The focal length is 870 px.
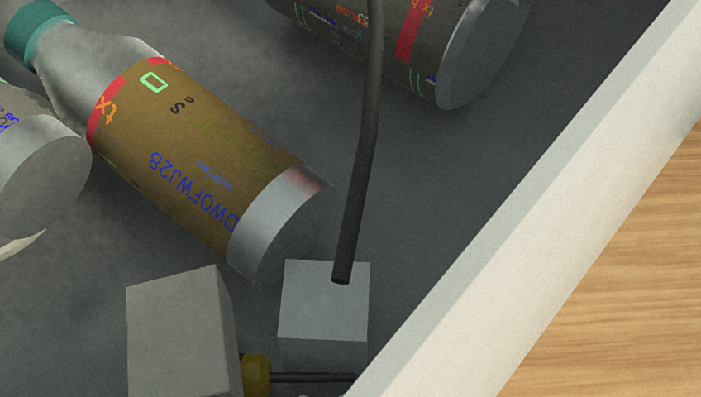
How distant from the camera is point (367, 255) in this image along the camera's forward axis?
1.210ft

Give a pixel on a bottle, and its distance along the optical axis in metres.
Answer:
(176, 142), 0.331 metres

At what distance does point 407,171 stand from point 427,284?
57 mm

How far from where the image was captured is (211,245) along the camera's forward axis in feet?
1.103

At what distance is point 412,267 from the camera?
14.39 inches

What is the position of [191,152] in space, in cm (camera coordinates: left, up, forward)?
(6.0, 1.7, 33.0)

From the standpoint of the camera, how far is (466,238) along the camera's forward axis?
0.373 meters

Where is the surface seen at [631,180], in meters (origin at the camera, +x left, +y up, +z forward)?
(-0.103, 0.007, 0.317)

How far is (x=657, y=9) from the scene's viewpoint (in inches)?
17.57

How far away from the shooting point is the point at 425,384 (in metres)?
0.193

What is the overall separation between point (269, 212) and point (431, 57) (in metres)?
0.100

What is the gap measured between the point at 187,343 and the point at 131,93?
104 millimetres

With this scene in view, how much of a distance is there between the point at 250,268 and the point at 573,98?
0.604ft

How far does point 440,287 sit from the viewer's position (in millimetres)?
174

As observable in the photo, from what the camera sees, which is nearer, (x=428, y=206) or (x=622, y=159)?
(x=622, y=159)

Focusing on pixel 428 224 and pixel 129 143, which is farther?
pixel 428 224

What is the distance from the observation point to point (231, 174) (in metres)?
0.325

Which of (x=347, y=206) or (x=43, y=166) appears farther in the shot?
(x=43, y=166)
